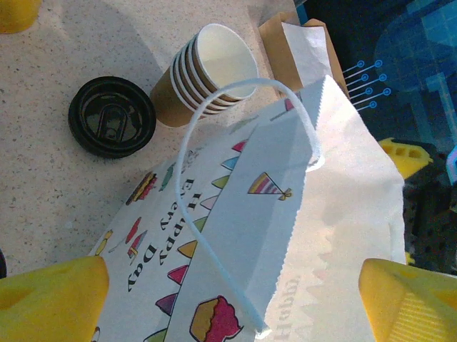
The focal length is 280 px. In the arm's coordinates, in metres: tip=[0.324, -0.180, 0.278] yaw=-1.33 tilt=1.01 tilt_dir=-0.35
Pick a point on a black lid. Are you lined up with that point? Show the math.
Black lid: at (111, 114)
Where the gripper would land if it went straight down: (62, 261)
Error right in the image ≈ 0.018 m
Error up in the image ≈ 0.165 m
Image right, in the arm's axes = (cos(yaw), sin(yaw)) = (cos(-1.33), sin(-1.33)) = (0.238, -0.971)
Image up, in the arm's axes = (-sin(yaw), cos(yaw)) = (0.971, 0.238)
Move = error right · image right + error up · image up = 0.018 · (0.238, -0.971) + 0.165 · (0.971, 0.238) = (0.164, 0.022) m
Target = tip + move = (0.324, -0.180) + (0.164, 0.022) = (0.488, -0.158) m
Length of the move = √(0.164² + 0.022²) = 0.165 m
Lined up (within 0.02 m)? 0.165 ≥ 0.02, so no
